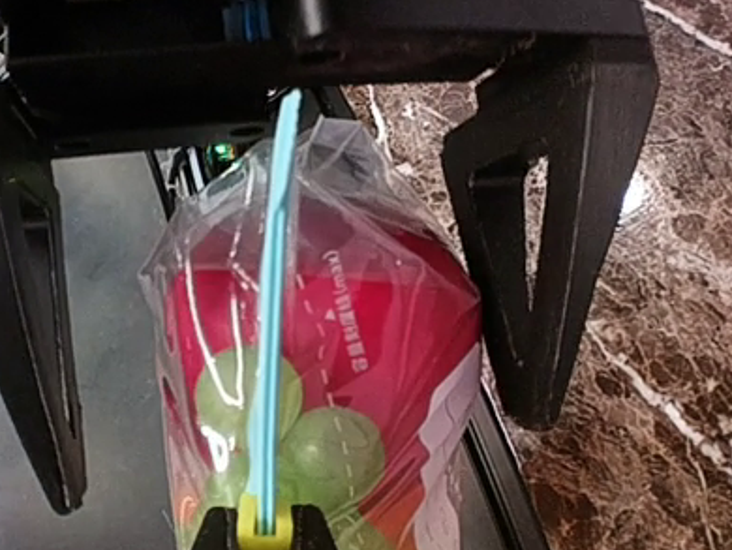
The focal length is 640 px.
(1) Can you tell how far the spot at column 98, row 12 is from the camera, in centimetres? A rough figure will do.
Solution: Roughly 10 cm
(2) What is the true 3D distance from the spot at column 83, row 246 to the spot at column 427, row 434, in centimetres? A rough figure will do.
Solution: Roughly 47 cm
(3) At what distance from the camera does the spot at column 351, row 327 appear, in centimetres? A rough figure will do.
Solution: Roughly 11 cm
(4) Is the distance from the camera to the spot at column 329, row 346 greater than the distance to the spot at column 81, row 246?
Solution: No
